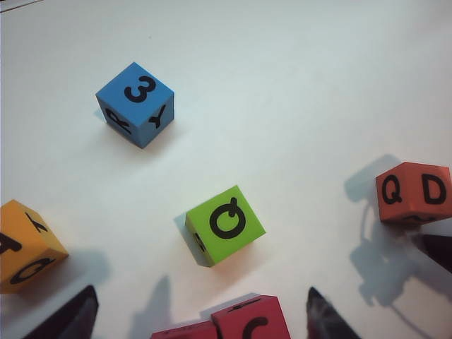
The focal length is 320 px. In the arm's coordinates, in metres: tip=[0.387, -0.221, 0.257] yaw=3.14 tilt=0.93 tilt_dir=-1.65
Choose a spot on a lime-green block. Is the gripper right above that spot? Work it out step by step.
Lime-green block: at (223, 224)
Where the gripper would land: (193, 309)
Gap right in the picture ≈ 0.020 m
Gap up in the picture ≈ 0.065 m
Picture right, in the arm's axes = (cos(yaw), sin(yaw)) = (cos(3.14), sin(3.14)) = (-1.000, 0.002)
Picture up, in the arm's axes = (-sin(yaw), cos(yaw)) = (-0.002, -1.000)
Move = gap right × picture right + gap up × picture up = 0.020 × (-1.000, 0.002) + 0.065 × (-0.002, -1.000) = (-0.020, -0.065) m
Target = tip + move = (0.387, -0.221) + (-0.020, -0.065) = (0.367, -0.286) m
Length of the move = √((-0.020)² + (-0.065)²) = 0.068 m
Lined up (within 0.02 m)? 0.068 ≥ 0.02, so no
